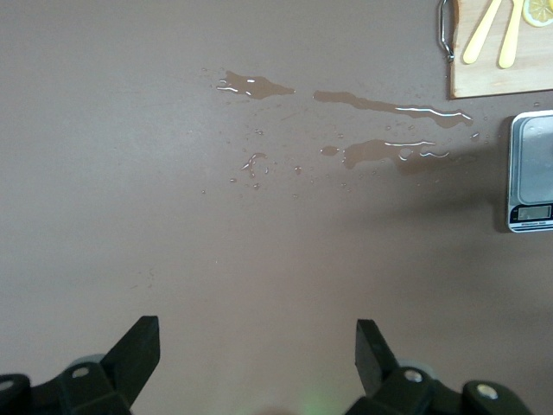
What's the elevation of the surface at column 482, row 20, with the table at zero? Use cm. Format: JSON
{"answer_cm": 2.0}
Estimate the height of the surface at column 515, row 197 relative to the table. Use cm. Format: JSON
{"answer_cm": 3.2}
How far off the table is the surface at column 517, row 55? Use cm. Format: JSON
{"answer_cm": 1.8}
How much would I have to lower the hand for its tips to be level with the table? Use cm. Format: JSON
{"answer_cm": 44.6}
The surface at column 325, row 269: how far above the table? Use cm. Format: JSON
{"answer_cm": 0.0}
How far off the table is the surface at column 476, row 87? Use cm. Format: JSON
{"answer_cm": 1.6}
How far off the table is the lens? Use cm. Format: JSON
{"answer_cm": 59.4}
